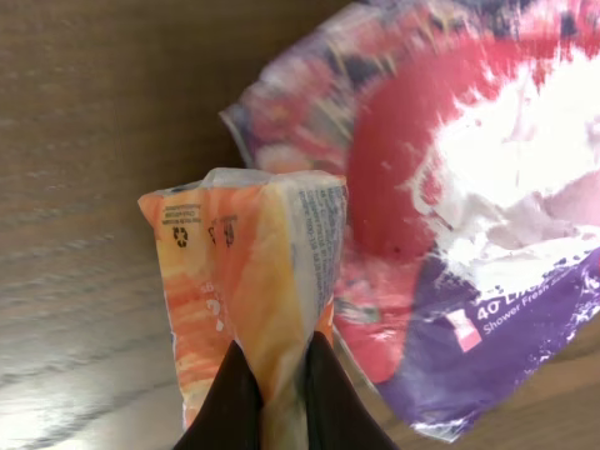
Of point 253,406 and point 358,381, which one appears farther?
point 358,381

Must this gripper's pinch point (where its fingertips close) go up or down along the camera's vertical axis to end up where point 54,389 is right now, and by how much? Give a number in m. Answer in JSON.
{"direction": "down", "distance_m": 0.022}

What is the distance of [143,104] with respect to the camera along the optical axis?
134 mm

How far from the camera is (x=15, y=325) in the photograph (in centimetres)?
12.6

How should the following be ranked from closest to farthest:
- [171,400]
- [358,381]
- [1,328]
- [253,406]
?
[253,406] < [1,328] < [171,400] < [358,381]

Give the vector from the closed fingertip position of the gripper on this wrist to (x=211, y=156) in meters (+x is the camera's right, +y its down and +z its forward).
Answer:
(-0.024, -0.059, 0.048)

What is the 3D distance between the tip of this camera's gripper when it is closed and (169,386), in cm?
6.9

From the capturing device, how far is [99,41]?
0.128 meters

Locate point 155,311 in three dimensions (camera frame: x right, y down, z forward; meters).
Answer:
(-0.051, 0.031, 0.141)

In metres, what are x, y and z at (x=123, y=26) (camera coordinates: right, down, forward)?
(-0.059, -0.066, 0.130)

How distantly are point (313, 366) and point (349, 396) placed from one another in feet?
0.038

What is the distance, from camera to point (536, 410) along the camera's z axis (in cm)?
20.6

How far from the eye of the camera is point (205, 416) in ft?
0.197

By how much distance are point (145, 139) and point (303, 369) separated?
98 millimetres

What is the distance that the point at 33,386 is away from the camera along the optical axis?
0.424 feet

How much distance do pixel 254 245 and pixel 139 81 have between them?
3.55 inches

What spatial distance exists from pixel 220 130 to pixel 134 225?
45 mm

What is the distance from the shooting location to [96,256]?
5.23 inches

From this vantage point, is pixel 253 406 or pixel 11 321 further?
pixel 11 321

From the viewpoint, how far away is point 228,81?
14.3 centimetres

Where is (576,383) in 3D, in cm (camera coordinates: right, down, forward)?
(13.9, 7.9, 21.3)

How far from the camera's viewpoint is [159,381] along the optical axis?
5.65 inches

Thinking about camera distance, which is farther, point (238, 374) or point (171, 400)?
point (171, 400)

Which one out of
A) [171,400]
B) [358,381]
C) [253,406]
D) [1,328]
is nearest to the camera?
[253,406]

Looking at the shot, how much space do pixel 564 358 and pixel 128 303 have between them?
0.207 meters

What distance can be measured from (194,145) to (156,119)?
0.015 metres

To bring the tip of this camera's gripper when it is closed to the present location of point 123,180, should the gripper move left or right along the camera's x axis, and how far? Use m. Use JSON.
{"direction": "left", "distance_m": 0.053}
